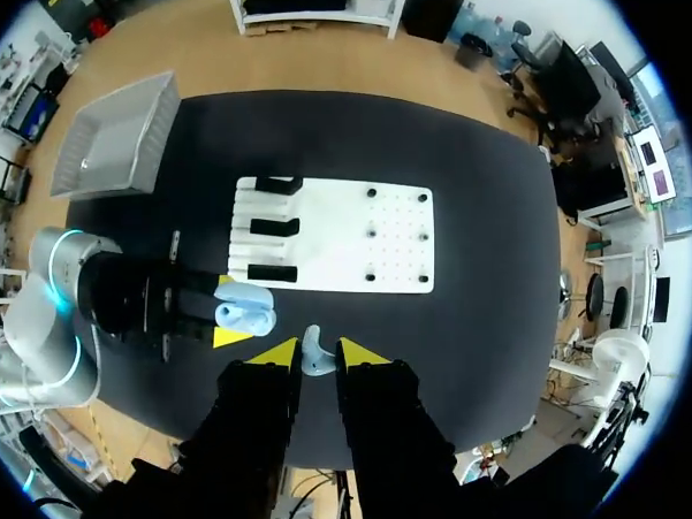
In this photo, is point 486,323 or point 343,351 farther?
point 486,323

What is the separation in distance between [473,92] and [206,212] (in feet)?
6.044

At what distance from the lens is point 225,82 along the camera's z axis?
1.076 meters

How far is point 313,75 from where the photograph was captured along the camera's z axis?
113.9 centimetres

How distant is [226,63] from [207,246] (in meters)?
1.607

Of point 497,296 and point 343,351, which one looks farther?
point 497,296

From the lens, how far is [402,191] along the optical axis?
35.0 centimetres

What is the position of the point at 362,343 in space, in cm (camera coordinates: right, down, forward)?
(2.4, 12.0, 33.5)

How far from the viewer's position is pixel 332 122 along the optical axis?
1.159 ft

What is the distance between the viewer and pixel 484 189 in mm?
375

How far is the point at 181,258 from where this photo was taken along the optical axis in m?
0.311

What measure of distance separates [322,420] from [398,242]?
0.298m

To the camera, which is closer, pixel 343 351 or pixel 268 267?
pixel 343 351

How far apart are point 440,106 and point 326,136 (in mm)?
1300

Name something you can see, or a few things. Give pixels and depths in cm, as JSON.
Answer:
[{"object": "small pale earbud", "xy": [311, 356], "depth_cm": 9.6}, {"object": "case", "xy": [248, 308], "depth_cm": 18.2}]

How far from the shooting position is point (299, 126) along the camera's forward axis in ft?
1.139

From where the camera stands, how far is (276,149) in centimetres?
34.0

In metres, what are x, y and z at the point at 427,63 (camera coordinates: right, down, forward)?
(0.610, -1.368, 1.235)
